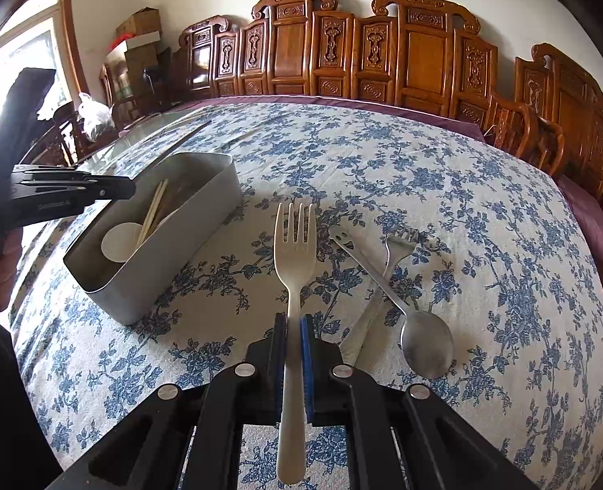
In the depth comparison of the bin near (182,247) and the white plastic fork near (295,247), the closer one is the white plastic fork.
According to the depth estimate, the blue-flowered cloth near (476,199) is 27.5 centimeters from the camera.
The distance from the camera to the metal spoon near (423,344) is 14.6 centimeters.
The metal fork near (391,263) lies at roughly 20.7 centimeters from the camera.
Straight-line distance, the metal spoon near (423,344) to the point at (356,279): 7.8 centimeters.
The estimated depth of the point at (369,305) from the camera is 18.3 centimeters.
